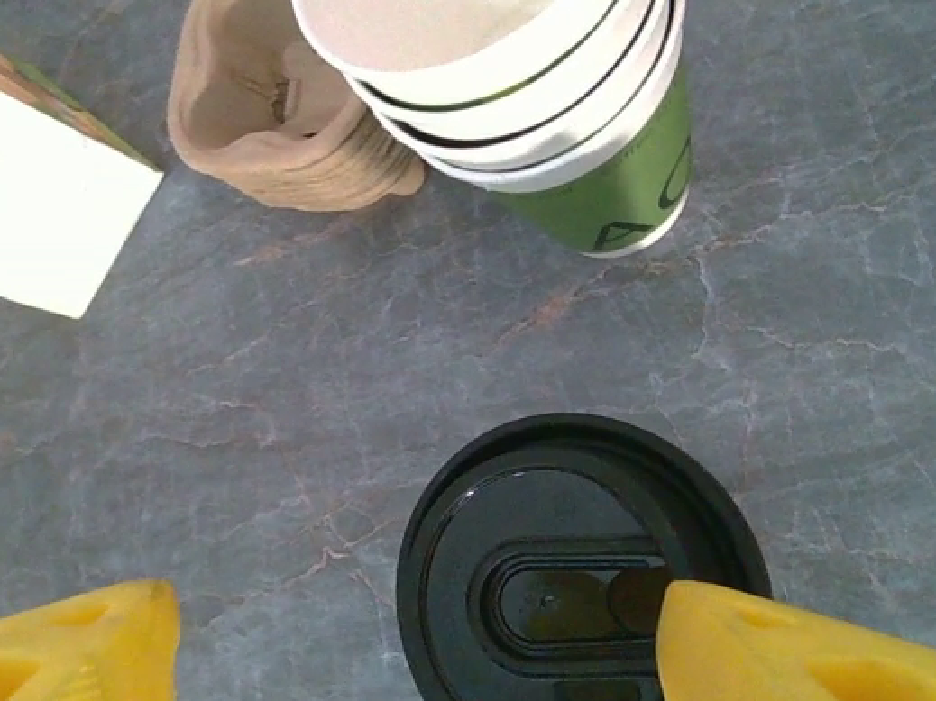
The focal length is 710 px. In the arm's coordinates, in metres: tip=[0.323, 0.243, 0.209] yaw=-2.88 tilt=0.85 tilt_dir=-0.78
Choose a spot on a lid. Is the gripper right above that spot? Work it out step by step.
Lid: pixel (549, 537)
Where the gripper would land: (580, 584)
Error right in the picture ≈ -0.007 m
Error up in the picture ≈ 0.009 m
Picture right, in the arm's axes = (cos(yaw), sin(yaw)) = (cos(-2.88), sin(-2.88)) = (-0.966, -0.259)
Picture up, in the arm's axes = (-sin(yaw), cos(yaw)) = (0.259, -0.966)
Move = error right × picture right + error up × picture up = -0.007 × (-0.966, -0.259) + 0.009 × (0.259, -0.966) = (0.009, -0.007) m
Target = tip + move = (0.323, 0.243) + (0.009, -0.007) = (0.332, 0.236) m
Distance to move = √(0.009² + (-0.007)²) = 0.011 m
Lined up (within 0.02 m)? 0.011 < 0.02, so yes
